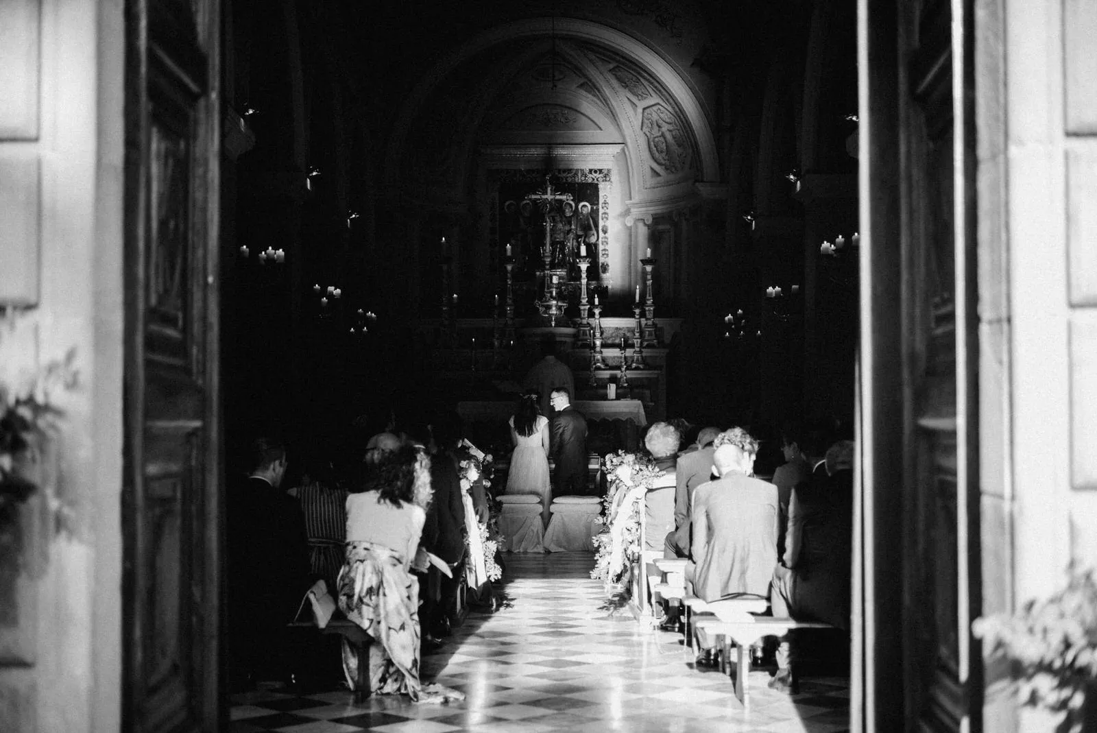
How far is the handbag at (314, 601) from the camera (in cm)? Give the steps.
Edges: (322, 579), (301, 623)
Real size ≈ 27.1 cm
Size in pixels = sqrt((322 - 301)^2 + (623 - 579)^2) = 49 px
Focal length ≈ 1270 px
Depth = focal length * real size / size in pixels = 1270 * 27.1 / 49 = 702.4 cm
